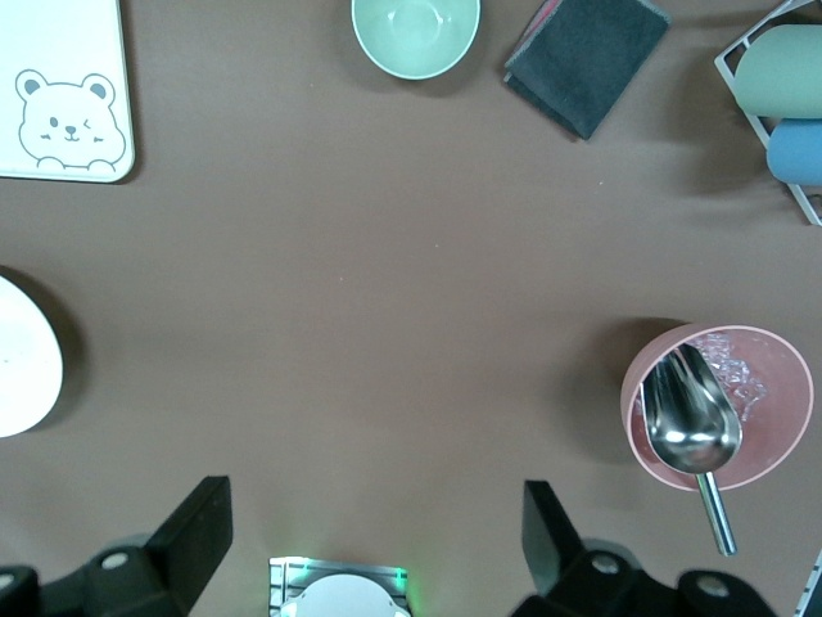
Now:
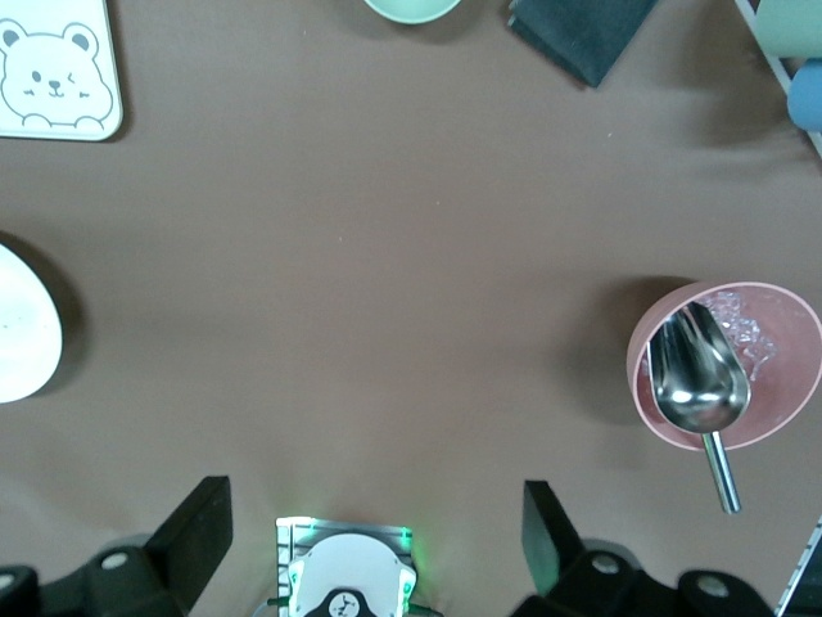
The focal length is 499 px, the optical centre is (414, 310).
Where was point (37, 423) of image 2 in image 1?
[31, 458]
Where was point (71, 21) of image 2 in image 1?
[90, 72]
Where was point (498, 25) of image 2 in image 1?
[495, 81]
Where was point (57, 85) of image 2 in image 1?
[73, 130]
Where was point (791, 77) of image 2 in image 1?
[769, 133]
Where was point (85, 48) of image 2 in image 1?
[102, 96]
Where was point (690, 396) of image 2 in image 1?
[683, 436]
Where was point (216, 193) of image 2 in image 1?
[221, 233]
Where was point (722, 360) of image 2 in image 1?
[713, 401]
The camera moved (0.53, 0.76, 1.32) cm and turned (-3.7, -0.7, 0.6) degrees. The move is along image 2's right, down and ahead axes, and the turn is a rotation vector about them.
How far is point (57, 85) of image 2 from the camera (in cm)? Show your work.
In image 1: (73, 130)
Lens distortion: small
Corrected for the turn = (73, 130) rotated by (3.7, 0.7, -0.6) degrees = (71, 98)
Shift in x = 71 - 57 = 14 px
Pixels from centre = 71 - 414 = -343 px
Depth = (focal length * move right - pixels from centre * move ahead) / shift = (499 * 0.53 - (-343) * 1.32) / 14 = (264.47 - (-452.76)) / 14 = 717.23 / 14 = 51.2 cm
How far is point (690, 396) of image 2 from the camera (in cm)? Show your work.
In image 1: (683, 436)
Lens distortion: small
Corrected for the turn = (683, 436) rotated by (3.7, 0.7, -0.6) degrees = (688, 400)
Shift in y = 400 - 396 = 4 px, too small to triangulate
Estimated depth ≈ 54.6 cm
